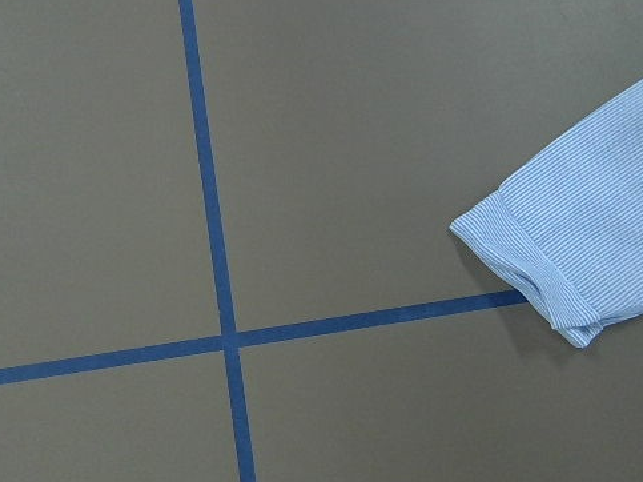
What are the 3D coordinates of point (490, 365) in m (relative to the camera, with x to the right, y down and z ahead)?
(0.111, 0.082, 0.417)

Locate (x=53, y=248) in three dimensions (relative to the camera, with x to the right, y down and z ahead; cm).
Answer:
(-18.2, 0.5, 41.2)

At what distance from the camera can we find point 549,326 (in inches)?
16.72

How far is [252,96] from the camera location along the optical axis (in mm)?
441

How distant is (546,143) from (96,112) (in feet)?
1.055

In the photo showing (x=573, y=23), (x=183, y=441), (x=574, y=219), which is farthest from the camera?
(x=573, y=23)

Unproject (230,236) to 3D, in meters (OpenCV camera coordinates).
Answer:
(-0.062, -0.003, 0.421)

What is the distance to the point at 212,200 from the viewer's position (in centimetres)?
42.5

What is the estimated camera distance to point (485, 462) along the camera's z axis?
1.332 feet

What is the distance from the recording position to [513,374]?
1.368 ft

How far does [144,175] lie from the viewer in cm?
42.5

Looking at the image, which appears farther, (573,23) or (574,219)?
(573,23)

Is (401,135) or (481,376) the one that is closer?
(481,376)

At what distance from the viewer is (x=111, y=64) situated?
1.438 feet

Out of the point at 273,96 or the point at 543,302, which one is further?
the point at 273,96

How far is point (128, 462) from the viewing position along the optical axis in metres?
0.391

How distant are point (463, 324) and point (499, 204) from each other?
86mm

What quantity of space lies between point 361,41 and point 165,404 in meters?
0.289

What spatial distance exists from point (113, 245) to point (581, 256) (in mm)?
317

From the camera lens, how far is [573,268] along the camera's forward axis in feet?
1.402

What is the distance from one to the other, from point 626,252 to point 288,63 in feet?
0.881

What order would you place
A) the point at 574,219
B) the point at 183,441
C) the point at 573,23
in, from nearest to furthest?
the point at 183,441 → the point at 574,219 → the point at 573,23

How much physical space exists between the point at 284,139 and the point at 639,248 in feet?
0.833
